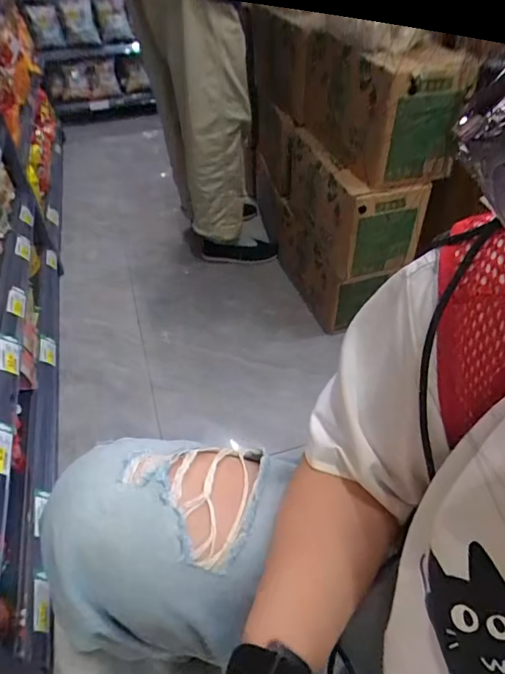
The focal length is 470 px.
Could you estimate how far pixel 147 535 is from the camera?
39.9 cm

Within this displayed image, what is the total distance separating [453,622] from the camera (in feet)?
0.92

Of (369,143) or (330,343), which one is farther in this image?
(330,343)

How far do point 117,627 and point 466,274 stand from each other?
42.6 centimetres

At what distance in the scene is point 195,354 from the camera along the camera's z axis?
1.32 m

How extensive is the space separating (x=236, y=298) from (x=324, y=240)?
60.9 cm

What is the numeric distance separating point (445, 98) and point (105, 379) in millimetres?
993

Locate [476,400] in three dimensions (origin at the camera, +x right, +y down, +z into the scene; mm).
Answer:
(145, 41, 302)

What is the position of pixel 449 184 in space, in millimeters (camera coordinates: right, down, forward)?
(451, -349, 1067)

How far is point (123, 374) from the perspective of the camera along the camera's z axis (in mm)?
1272

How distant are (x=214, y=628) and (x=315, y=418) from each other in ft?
0.66

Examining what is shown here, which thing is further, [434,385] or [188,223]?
[188,223]

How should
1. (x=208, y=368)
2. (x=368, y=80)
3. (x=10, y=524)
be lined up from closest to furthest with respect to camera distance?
(x=10, y=524) < (x=368, y=80) < (x=208, y=368)

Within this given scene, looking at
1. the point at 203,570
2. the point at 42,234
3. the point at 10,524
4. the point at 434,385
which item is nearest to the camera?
the point at 434,385

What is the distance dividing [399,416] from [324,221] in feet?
3.01

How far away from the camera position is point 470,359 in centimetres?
29.4

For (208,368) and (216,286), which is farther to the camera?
(216,286)

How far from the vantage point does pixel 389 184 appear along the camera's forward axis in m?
1.00

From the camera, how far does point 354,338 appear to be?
38.8 cm

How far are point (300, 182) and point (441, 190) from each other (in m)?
0.38

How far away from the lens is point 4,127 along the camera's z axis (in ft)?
4.57

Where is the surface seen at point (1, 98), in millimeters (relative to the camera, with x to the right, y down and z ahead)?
(-722, -686, 1345)

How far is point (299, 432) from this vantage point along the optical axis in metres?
1.12
